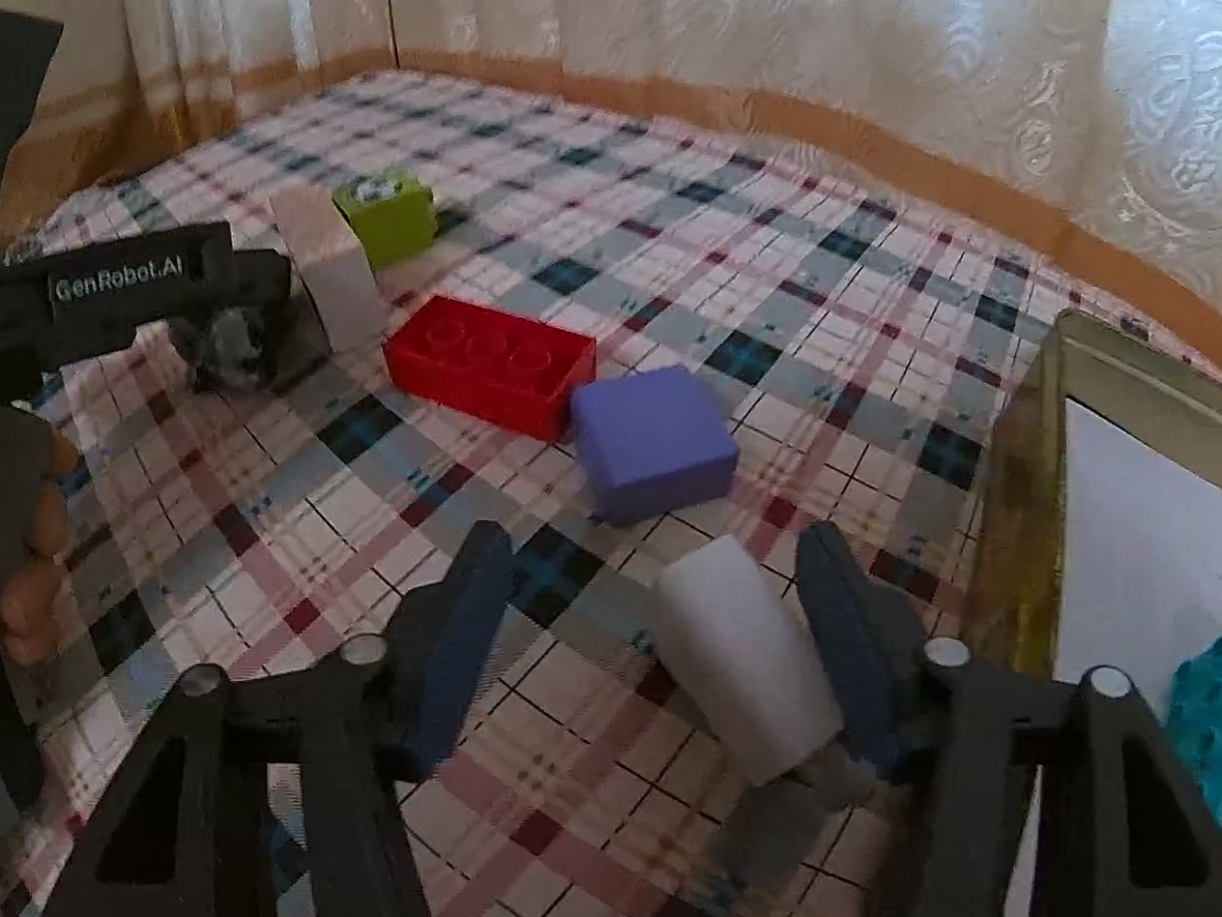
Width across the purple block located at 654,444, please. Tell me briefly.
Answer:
roughly 42 millimetres
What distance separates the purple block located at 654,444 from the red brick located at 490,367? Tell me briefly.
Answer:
Approximately 59 millimetres.
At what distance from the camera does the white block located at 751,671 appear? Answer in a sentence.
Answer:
Its depth is about 98 millimetres.
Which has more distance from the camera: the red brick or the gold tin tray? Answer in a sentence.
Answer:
My answer is the red brick.
